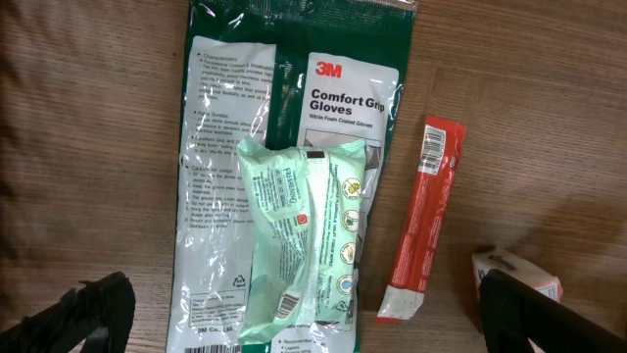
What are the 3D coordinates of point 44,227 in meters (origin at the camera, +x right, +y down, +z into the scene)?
(-0.175, 0.033, 0.204)

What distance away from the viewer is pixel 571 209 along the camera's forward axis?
0.818 ft

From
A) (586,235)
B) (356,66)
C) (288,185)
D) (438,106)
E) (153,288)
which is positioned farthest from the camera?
(586,235)

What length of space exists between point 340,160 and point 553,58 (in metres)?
0.183

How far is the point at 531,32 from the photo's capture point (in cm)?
22.7

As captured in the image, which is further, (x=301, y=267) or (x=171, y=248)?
(x=171, y=248)

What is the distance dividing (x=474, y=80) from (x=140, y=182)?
0.241m

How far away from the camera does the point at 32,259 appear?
205 mm

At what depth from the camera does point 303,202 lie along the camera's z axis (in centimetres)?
17.9

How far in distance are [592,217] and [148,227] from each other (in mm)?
337

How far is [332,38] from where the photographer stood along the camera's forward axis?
0.198 meters

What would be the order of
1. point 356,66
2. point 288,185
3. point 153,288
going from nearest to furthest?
point 153,288 → point 288,185 → point 356,66

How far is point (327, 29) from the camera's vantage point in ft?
0.647

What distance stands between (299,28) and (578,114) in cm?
21.9

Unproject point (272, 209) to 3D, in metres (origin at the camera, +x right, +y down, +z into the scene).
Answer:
(-0.023, 0.017, 0.174)

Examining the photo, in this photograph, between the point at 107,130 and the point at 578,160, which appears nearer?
the point at 107,130

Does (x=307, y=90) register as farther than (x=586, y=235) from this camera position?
No

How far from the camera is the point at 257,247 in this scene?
19.7cm

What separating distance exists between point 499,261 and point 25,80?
33.7 cm

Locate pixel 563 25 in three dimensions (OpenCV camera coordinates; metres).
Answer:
(0.182, -0.111, 0.229)

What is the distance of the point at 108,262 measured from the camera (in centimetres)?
21.2

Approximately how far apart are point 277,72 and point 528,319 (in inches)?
6.72

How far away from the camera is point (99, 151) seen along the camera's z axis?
20.2cm
